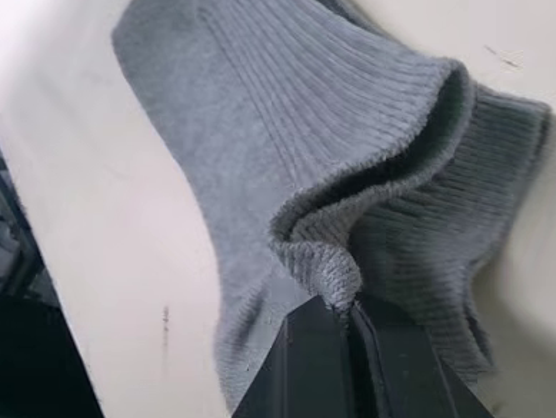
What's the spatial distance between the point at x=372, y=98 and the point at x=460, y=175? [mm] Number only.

27

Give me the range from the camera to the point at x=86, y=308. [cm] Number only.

23.2

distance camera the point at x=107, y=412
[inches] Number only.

7.9

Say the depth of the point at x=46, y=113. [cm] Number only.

32.4

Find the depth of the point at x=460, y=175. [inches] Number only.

4.5

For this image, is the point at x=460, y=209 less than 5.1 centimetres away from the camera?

no

